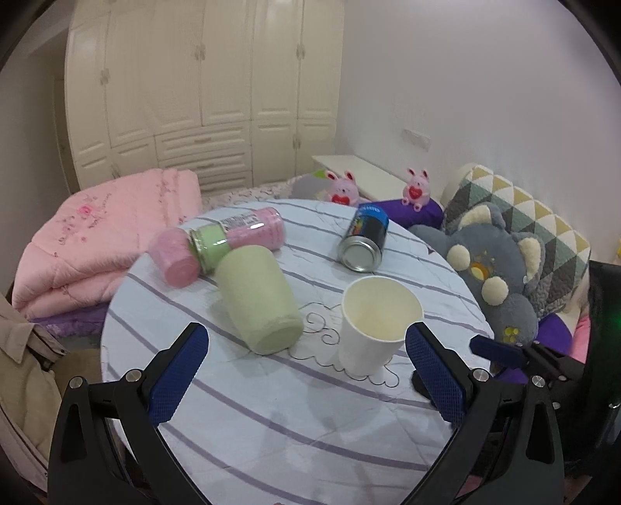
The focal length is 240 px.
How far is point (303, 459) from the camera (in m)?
0.15
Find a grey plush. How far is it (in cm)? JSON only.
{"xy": [496, 255], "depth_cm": 59.3}
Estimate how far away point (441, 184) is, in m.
1.12
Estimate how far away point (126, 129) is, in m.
1.25
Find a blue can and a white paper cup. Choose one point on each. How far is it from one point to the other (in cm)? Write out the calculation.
Blue can: pixel (361, 248), depth ~ 32.2 cm
White paper cup: pixel (380, 307), depth ~ 21.8 cm
Difference in the image plane ~ 6.0 cm
Depth difference = 32.2 - 21.8 = 10.4 cm
Distance = sqrt(difference in the image plane**2 + depth difference**2) = sqrt(6.0**2 + 10.4**2) = 12.0 cm
